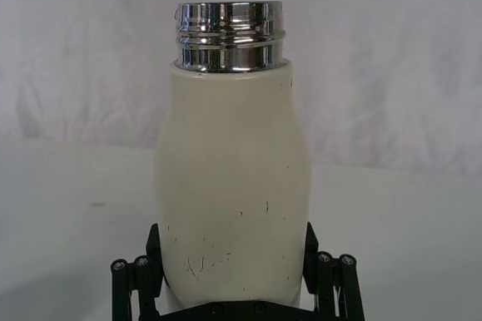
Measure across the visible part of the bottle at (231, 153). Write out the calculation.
True size: about 11.5 cm
Endpoints: (228, 3), (235, 300)
Size in the image = sqrt((235 - 228)^2 + (300 - 3)^2) = 297 px
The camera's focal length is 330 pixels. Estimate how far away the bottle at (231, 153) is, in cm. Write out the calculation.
Depth = focal length * true size / size in the image = 330 * 11.5 / 297 = 12.8 cm
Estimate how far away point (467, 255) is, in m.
0.300
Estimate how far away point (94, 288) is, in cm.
27.8
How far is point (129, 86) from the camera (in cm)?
58.0
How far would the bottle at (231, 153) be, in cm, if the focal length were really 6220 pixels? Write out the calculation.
Depth = focal length * true size / size in the image = 6220 * 11.5 / 297 = 240.8 cm
